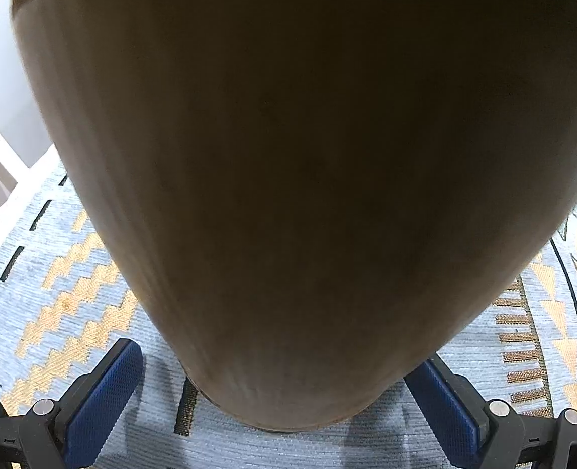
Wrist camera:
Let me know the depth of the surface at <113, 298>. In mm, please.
Around 132 millimetres

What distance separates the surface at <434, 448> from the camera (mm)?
Around 95 millimetres

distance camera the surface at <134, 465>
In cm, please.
Around 7.6 centimetres

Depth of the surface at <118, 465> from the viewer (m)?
Around 0.075 metres

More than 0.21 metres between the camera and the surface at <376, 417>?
No

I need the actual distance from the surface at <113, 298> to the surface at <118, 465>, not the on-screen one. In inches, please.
Around 3.2 inches

